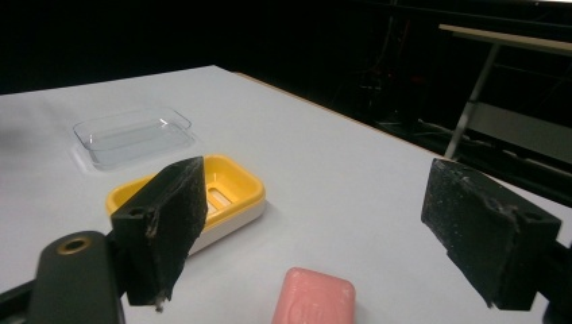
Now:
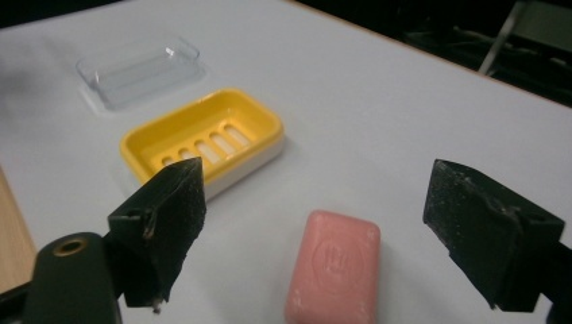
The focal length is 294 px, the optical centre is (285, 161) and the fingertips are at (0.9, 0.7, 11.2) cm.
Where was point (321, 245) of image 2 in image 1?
[298, 300]
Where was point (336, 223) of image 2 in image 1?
[313, 279]
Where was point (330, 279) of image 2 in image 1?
out of view
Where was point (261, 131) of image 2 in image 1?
[243, 194]
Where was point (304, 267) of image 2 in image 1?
[280, 322]
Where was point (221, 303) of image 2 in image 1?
out of view
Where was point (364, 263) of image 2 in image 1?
[339, 319]
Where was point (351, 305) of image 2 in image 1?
out of view
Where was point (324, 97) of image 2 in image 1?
[303, 169]
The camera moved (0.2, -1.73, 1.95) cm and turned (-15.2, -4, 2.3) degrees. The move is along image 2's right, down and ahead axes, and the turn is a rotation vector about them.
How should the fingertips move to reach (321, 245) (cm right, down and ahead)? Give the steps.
Same point in image 1: (298, 300)
Lens distortion: small
With the camera's turn undone = (298, 300) rotated by (15.2, 4, -2.3) degrees = (321, 213)
Shift in y = 213 − 245 = -32 px
Pixels from centre = 213 − 161 = 52 px
Depth = (focal length × move down − pixels from centre × move ahead) ÷ shift = (294 × (-1.73) − 52 × 1.95) ÷ (-32) = (-508.62 − 101.4) ÷ (-32) = -610.02 ÷ (-32) = 19.1 cm
Right of the camera = (x − centre x) × depth ÷ focal length = (321 − 285) × 19.1 ÷ 294 = 2.3 cm
Down from the camera = (y − centre y) × depth ÷ focal length = (245 − 161) × 19.1 ÷ 294 = 5.5 cm
From the fingertips = (right, down, depth) − fingertips = (2.3, 5.5, 19.1) − (0.9, 0.7, 11.2) = (1.4, 4.8, 7.9) cm
Would the fingertips close on that exact spot? no
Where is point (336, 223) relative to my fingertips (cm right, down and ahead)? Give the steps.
Same point in image 1: (313, 279)
Lens distortion: small
With the camera's turn undone = (313, 279) rotated by (15.2, 4, -2.3) degrees = (334, 195)
Shift in y = 195 − 223 = -28 px
Pixels from centre = 195 − 161 = 34 px
Depth = (focal length × move down − pixels from centre × move ahead) ÷ shift = (294 × (-1.73) − 34 × 1.95) ÷ (-28) = (-508.62 − 66.3) ÷ (-28) = -574.92 ÷ (-28) = 20.5 cm
Right of the camera = (x − centre x) × depth ÷ focal length = (336 − 285) × 20.5 ÷ 294 = 3.6 cm
Down from the camera = (y − centre y) × depth ÷ focal length = (223 − 161) × 20.5 ÷ 294 = 4.3 cm
From the fingertips = (right, down, depth) − fingertips = (3.6, 4.3, 20.5) − (0.9, 0.7, 11.2) = (2.7, 3.6, 9.3) cm
Would the fingertips close on that exact spot? no
